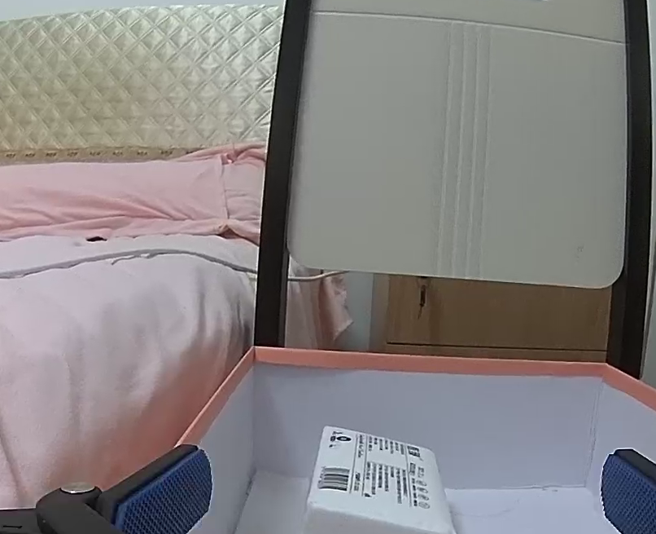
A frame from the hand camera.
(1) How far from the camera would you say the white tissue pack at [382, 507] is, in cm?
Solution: Looks like 32.4 centimeters.
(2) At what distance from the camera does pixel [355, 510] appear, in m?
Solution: That's 0.316 meters.
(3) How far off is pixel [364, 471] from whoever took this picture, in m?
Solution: 0.366 meters from the camera.
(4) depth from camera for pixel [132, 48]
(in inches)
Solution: I'd say 49.5 inches.
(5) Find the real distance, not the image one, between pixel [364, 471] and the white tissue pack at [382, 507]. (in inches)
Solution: Approximately 1.7 inches.
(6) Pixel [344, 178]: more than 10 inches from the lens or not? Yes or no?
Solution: Yes
